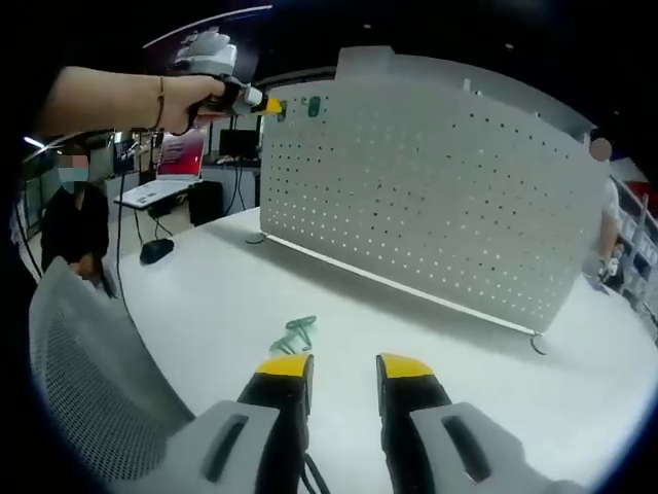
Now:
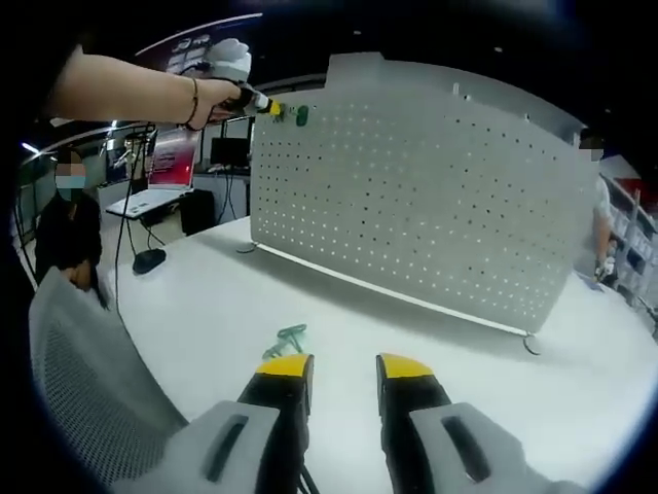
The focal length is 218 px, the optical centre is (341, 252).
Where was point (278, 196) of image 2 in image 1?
[288, 186]
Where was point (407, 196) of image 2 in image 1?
[420, 189]
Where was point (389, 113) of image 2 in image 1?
[402, 106]
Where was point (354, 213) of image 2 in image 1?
[365, 205]
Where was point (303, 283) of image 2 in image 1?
[313, 275]
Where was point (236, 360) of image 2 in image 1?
[244, 352]
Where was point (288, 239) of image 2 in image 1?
[298, 230]
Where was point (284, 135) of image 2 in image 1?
[295, 126]
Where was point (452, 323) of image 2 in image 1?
[461, 319]
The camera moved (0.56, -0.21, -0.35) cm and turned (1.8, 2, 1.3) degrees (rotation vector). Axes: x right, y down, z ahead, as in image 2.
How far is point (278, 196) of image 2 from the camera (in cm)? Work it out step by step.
Same point in image 1: (288, 186)
Lens distortion: small
Corrected for the turn = (288, 186) rotated by (-1.8, -2, -1.3) degrees = (279, 194)
Parallax in y = 194 - 196 = -2 px, too small to triangulate
Depth: about 45.1 cm
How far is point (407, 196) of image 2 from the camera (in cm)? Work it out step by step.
Same point in image 1: (420, 189)
Lens distortion: small
Corrected for the turn = (420, 189) rotated by (-1.8, -2, -1.3) degrees = (410, 195)
Parallax in x = 410 - 407 = 3 px, too small to triangulate
Depth: about 33.7 cm
